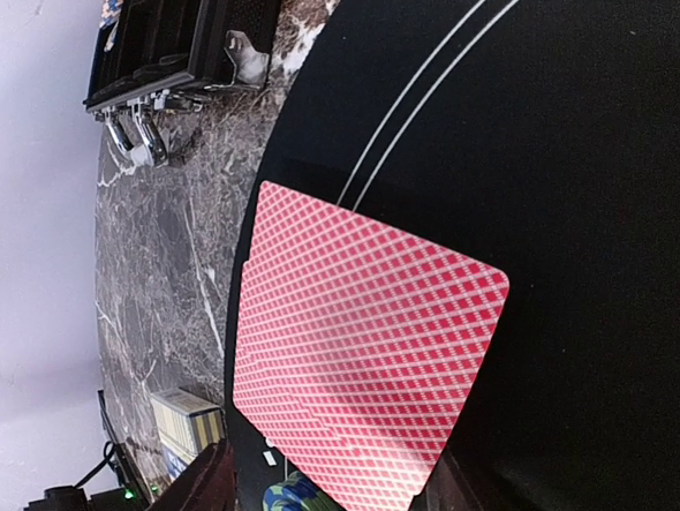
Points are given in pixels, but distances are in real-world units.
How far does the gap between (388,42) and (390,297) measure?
0.233 feet

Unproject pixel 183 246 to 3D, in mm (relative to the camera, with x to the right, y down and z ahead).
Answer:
(-89, -5, 213)

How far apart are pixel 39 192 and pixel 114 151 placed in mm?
172

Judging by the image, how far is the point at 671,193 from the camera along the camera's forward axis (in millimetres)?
56

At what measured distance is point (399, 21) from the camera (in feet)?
0.320

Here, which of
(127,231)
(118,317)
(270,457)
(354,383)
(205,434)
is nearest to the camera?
(354,383)

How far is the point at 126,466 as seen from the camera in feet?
1.406

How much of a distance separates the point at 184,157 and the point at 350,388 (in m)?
0.168

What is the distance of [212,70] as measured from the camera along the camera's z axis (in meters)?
0.129

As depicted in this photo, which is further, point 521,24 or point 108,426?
point 108,426

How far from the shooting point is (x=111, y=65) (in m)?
0.278

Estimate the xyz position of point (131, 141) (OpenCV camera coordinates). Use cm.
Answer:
(-17.4, -9.6, 29.0)

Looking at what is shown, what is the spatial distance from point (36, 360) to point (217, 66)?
0.563 metres

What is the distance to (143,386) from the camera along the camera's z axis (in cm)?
30.8

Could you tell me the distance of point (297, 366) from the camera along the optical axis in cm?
11.9

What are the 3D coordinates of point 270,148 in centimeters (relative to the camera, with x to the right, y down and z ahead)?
(-2.6, -4.0, 14.3)

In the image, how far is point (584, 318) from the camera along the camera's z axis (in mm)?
70

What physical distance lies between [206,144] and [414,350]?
0.152m

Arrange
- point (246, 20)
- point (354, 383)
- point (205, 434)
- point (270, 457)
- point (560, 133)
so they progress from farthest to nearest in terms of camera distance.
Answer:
point (205, 434) > point (270, 457) > point (246, 20) > point (354, 383) > point (560, 133)

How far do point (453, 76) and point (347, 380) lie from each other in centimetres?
8.4

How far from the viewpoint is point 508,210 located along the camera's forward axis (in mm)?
81

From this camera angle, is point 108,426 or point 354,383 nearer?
point 354,383
